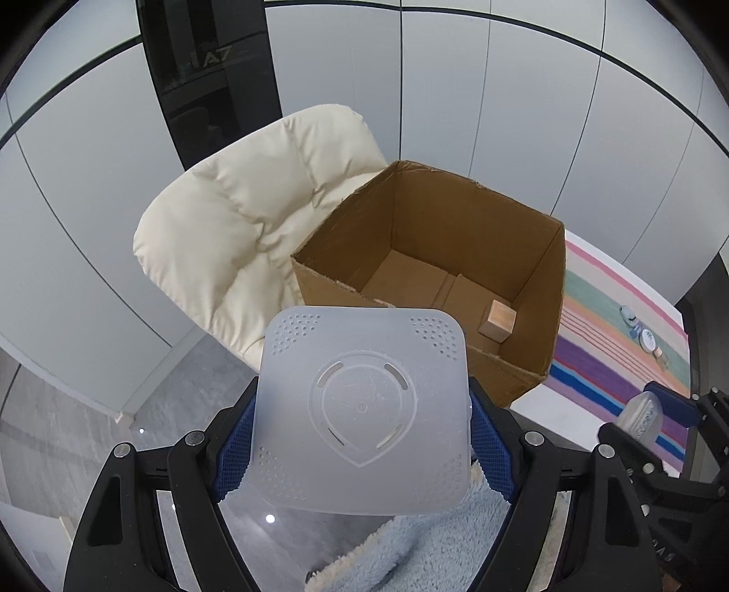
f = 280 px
**How much distance separates the camera from the point at [284, 175]? Measure in meters. No need to be exact.**
0.43 m.

**So which is further, the point at [250, 421] or the point at [545, 276]?**
The point at [545, 276].

**is the point at [431, 483] behind the point at [201, 351] depth-wise**
No.

**Compute the depth of the point at [459, 147] in camera coordinates. Measure in meters. No need to be exact.**
1.18 m.

**Tell me how far it is between the point at [250, 421] and the point at [459, 147]. Measure in meters. No need to be exact.**
1.47 m.

**what is distance between the point at [431, 483] and the point at [284, 175]
Measure in meters. No need to be exact.**
0.48 m.

**Measure how far the point at [201, 351] and the point at [396, 72] are from each other. Measure in meters. No need to be exact.**
1.52 m.

**Range to the point at [396, 72]? Measure in meters. No need to be exact.**
1.01 m.

